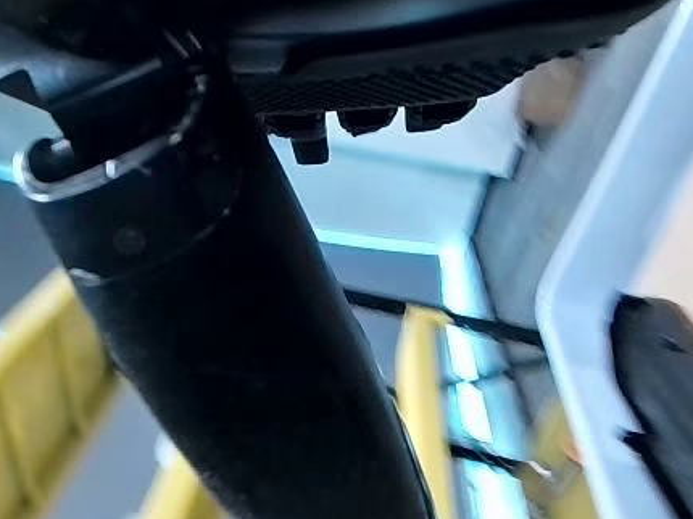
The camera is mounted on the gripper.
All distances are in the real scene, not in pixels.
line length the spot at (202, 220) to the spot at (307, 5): 28 mm
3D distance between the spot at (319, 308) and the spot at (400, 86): 36 mm
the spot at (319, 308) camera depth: 69 mm
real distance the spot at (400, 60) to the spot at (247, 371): 46 mm
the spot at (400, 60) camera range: 62 mm
